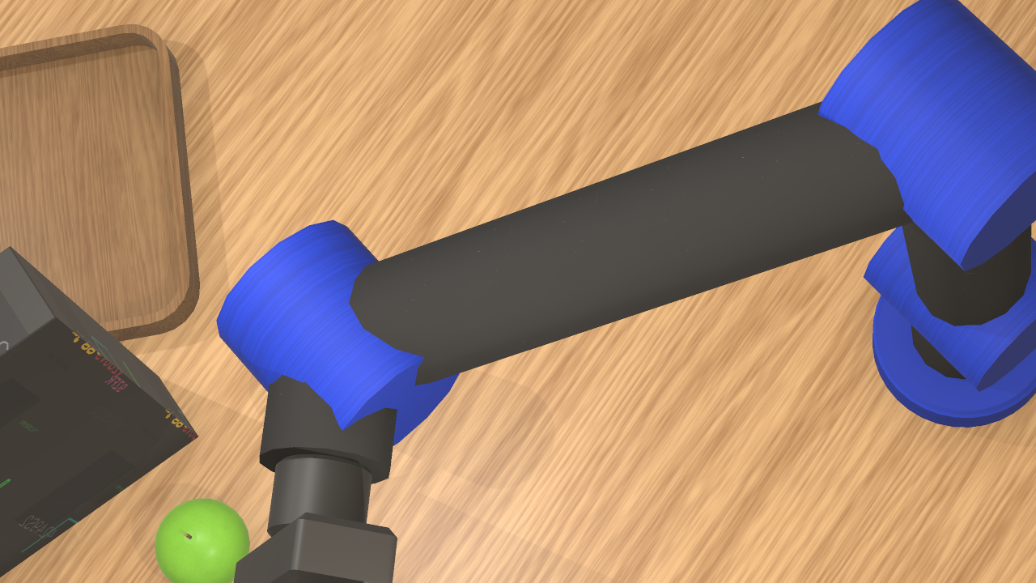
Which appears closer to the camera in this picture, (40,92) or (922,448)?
(922,448)

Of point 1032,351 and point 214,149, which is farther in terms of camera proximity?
point 214,149

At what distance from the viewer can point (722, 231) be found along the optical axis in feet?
3.554

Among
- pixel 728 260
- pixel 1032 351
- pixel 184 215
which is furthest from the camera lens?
pixel 184 215

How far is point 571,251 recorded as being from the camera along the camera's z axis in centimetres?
111.2

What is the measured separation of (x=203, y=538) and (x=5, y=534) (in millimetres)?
140

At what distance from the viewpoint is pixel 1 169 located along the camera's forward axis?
165.9cm

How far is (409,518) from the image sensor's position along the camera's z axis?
1536 mm

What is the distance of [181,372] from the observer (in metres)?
1.593

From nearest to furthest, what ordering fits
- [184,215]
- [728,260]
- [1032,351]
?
[728,260]
[1032,351]
[184,215]

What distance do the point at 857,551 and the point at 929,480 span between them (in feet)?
0.228

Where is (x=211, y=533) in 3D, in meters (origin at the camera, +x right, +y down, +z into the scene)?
(-0.209, 0.165, 1.493)

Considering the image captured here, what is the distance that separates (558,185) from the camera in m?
1.595

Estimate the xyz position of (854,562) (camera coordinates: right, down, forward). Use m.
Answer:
(0.228, 0.184, 1.484)

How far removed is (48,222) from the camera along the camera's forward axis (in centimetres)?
164.0

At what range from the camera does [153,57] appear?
1669mm

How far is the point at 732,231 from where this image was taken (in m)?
1.082

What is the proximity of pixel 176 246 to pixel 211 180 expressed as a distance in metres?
0.057

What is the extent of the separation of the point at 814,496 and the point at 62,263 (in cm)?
58.1

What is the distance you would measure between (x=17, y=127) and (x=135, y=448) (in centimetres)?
29.9

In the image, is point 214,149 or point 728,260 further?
point 214,149

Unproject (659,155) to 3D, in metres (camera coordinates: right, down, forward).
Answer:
(0.103, -0.099, 1.591)

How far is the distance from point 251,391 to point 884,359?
1.485 ft
